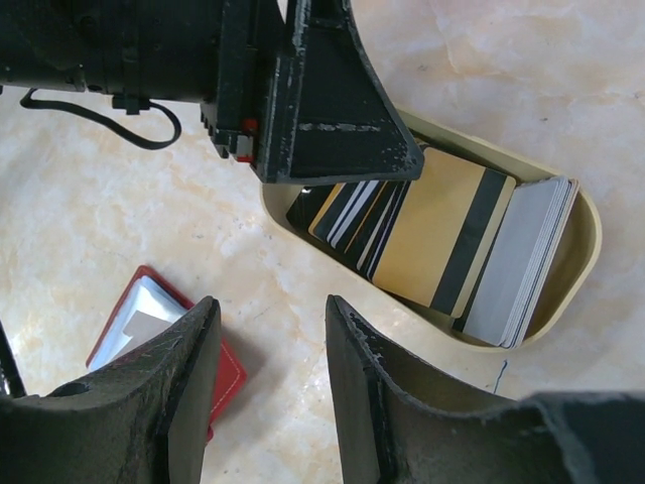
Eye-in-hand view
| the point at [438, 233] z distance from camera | 25.4 cm |
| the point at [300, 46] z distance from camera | 15.5 cm |
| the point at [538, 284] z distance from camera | 21.2 cm |
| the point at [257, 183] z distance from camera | 33.9 cm |
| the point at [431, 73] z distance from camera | 30.8 cm |
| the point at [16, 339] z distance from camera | 39.8 cm |
